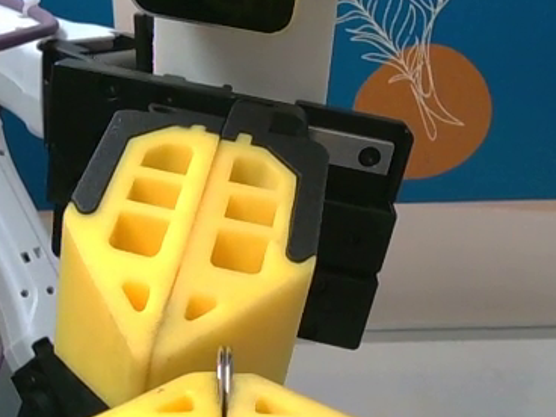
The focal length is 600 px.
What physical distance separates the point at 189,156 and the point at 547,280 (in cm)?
77.5

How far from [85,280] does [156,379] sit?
0.023 meters

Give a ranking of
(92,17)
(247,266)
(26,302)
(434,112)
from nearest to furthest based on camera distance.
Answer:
(247,266)
(26,302)
(92,17)
(434,112)

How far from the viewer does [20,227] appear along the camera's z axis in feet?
1.371

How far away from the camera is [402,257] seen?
77.6 centimetres

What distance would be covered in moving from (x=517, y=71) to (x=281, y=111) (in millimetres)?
619

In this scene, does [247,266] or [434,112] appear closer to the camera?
[247,266]

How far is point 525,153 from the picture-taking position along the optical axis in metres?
0.736

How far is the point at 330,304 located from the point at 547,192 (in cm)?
66.5

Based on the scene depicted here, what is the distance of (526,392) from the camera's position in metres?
0.616

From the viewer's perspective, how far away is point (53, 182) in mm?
166

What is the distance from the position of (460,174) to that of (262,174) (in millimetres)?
645

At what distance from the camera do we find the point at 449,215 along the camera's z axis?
2.487ft

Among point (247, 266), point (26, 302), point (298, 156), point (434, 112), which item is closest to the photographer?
point (247, 266)

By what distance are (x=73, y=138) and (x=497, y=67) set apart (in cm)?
63.0

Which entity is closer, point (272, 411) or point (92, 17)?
point (272, 411)

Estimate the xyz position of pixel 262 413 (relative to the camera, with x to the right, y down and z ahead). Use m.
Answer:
(-0.002, 0.028, 0.081)

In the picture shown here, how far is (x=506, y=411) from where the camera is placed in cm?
58.9

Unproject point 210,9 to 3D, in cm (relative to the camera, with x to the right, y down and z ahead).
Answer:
(-1.7, -5.0, 14.7)

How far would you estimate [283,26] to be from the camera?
14.8cm

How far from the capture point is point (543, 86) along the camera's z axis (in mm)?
706

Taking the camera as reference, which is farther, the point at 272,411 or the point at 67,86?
the point at 67,86

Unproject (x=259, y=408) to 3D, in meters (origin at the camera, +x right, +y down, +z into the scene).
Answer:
(-0.003, 0.027, 0.081)
